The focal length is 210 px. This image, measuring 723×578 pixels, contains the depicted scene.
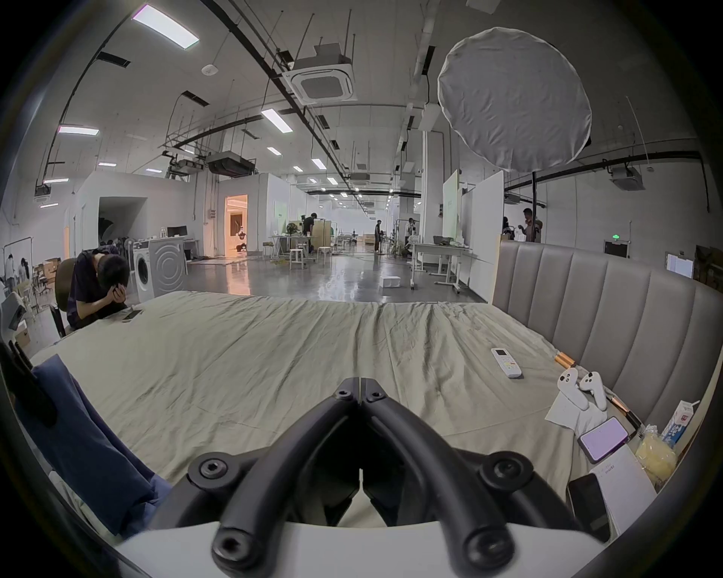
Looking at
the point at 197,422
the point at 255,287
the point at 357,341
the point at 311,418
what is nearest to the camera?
the point at 311,418

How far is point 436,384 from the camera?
1.441 ft

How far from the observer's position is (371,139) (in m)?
6.253

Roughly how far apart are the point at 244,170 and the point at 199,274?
159.71 inches

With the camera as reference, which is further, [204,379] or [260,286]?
[260,286]

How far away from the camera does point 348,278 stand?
399.7 centimetres

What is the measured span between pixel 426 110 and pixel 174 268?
4.918 m

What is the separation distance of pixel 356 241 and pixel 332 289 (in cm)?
404.9

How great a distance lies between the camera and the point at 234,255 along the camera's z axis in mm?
6661

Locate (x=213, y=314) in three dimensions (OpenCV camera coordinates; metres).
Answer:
(-0.628, 0.106, 0.763)

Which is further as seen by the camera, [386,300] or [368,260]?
[368,260]

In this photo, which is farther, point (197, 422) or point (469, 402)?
point (469, 402)

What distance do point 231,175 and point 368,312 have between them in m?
7.791

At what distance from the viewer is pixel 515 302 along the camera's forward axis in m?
0.792

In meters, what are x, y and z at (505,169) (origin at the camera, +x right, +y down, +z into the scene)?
(0.824, -0.686, 0.914)

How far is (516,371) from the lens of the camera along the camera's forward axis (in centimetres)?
42.8

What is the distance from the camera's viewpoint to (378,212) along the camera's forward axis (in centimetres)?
704.8

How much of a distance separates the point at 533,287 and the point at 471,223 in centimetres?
305.7

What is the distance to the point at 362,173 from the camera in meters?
7.149

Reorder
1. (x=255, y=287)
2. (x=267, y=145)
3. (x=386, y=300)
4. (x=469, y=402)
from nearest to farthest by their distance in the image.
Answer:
(x=469, y=402), (x=386, y=300), (x=255, y=287), (x=267, y=145)

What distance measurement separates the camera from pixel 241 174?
5.967m

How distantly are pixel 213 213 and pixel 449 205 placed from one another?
297.17 inches

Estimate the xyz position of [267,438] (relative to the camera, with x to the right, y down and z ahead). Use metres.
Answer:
(-0.158, 0.248, 0.277)
